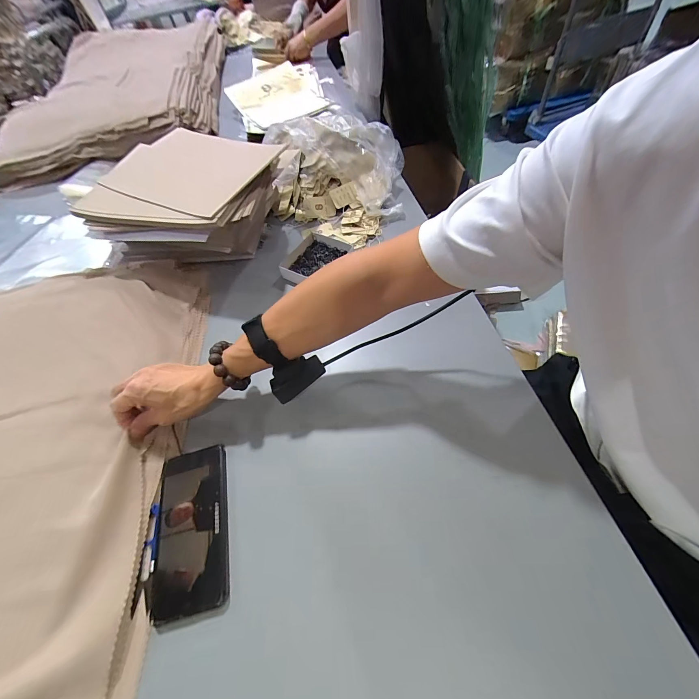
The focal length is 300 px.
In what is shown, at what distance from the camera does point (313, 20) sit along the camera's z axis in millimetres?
1330

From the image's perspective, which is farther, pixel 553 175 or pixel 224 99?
pixel 224 99

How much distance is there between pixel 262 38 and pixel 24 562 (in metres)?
2.15

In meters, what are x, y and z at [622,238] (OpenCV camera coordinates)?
(0.185, -0.075, 0.206)

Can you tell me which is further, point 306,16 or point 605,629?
point 306,16

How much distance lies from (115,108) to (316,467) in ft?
3.90

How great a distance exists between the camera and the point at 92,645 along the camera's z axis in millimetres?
280

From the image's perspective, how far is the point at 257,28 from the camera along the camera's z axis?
147.5 centimetres

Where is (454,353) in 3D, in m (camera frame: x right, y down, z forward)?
(0.147, 0.006, 0.428)

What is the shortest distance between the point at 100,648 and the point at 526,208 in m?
0.53

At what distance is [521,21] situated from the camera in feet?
5.53

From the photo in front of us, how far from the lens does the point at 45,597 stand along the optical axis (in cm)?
29.4

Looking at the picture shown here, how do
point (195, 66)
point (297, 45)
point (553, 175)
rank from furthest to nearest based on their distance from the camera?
point (297, 45) → point (195, 66) → point (553, 175)

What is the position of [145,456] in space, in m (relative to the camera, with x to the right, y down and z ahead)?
(-0.260, 0.136, 0.386)

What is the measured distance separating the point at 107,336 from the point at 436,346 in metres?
0.49

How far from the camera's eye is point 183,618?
0.982 feet

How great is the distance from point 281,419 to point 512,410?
0.30 meters

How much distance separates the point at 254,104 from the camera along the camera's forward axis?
0.98m

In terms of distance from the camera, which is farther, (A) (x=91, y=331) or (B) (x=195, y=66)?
(B) (x=195, y=66)

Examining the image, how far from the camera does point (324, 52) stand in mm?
1186

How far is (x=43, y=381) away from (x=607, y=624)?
73.6 centimetres

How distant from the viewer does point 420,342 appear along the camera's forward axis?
435 millimetres

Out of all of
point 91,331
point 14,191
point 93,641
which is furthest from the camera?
point 14,191
